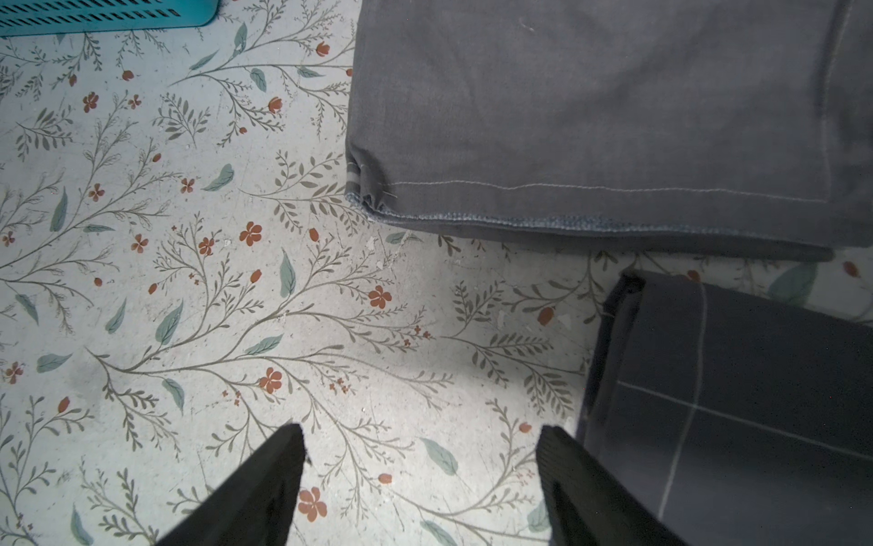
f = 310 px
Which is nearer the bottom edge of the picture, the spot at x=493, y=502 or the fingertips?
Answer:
the spot at x=493, y=502
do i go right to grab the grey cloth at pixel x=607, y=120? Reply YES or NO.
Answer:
YES
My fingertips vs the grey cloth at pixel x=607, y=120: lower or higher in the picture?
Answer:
lower
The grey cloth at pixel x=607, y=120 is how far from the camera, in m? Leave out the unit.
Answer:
0.173
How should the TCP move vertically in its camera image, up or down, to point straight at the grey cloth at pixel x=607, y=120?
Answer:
up
